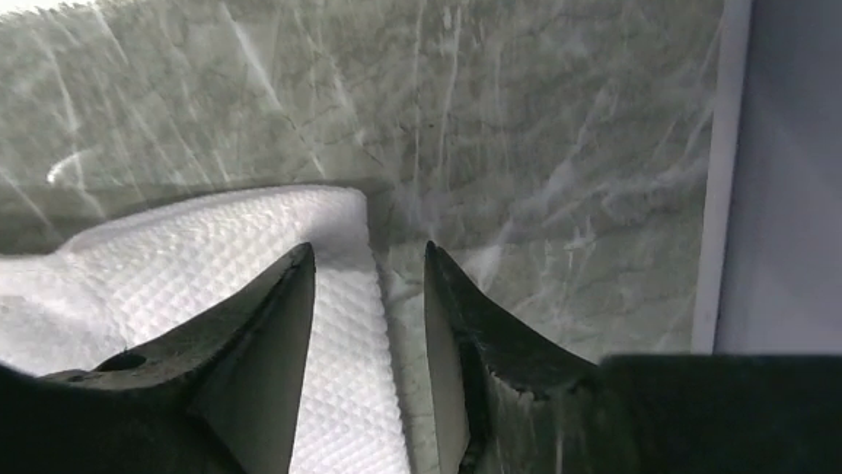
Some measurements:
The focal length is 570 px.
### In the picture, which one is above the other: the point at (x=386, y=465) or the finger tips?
The finger tips.

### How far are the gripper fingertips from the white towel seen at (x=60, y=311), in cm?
8.4 cm.

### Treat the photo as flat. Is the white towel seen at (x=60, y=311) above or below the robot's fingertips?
Below.

